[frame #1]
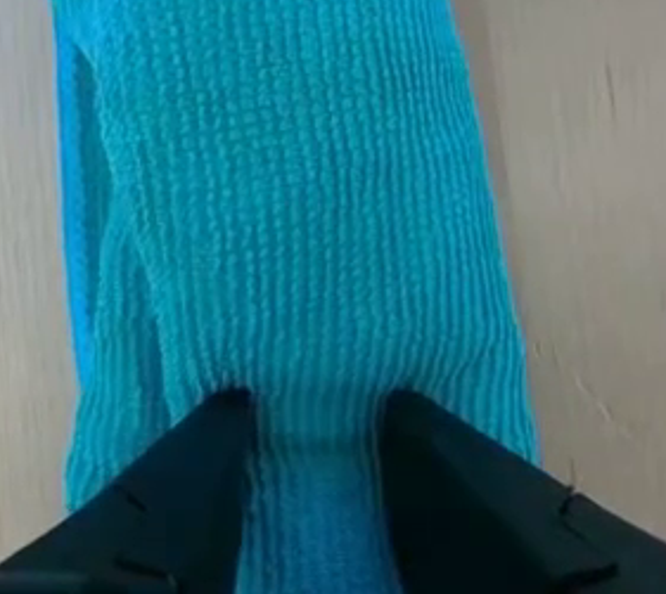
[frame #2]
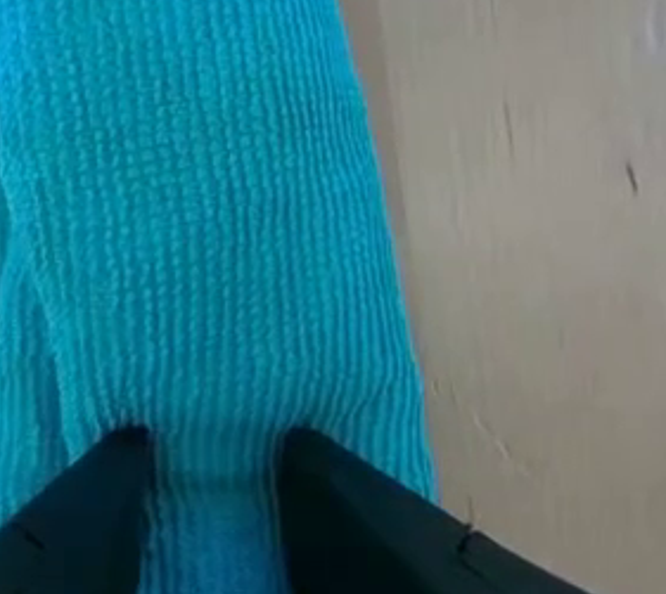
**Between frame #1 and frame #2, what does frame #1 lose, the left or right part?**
right

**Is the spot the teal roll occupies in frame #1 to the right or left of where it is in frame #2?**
right

